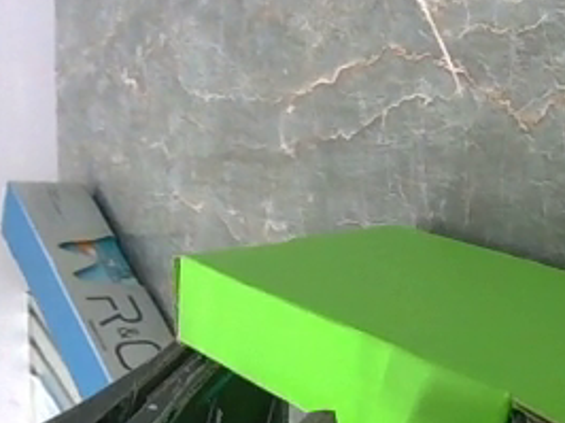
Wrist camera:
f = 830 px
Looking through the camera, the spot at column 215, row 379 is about 0.23 meters away.
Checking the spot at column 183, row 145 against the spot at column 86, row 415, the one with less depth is the spot at column 86, row 415.
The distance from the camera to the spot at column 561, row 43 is 0.22 meters.
